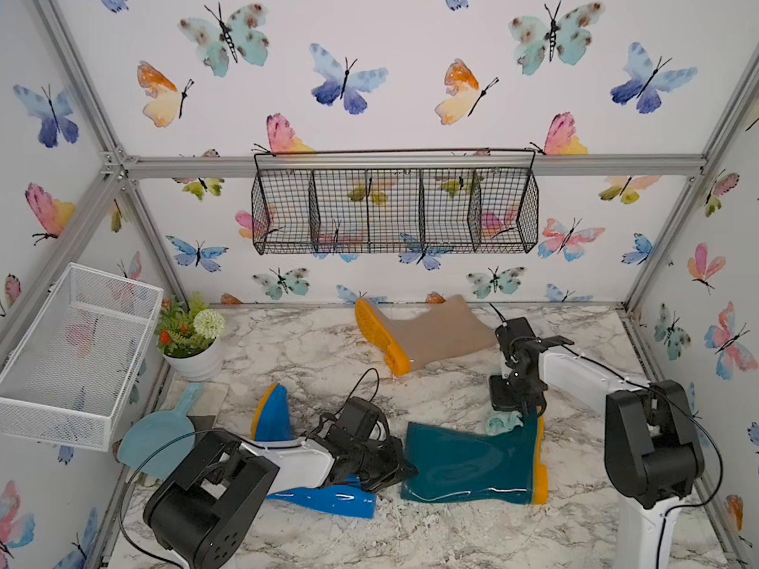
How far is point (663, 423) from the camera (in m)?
0.592
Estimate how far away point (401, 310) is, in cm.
123.1
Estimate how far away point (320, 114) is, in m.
0.892
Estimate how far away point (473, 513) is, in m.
0.891
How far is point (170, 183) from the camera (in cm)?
99.7
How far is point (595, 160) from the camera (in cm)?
93.0
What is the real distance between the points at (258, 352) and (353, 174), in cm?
47.2
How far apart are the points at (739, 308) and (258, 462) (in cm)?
93.2
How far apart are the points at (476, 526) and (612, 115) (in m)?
0.820
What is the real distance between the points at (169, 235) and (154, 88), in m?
0.340
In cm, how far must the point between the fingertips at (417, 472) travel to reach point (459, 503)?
9.8
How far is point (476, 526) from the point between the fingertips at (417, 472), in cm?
14.5
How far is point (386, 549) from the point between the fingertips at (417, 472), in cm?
14.9
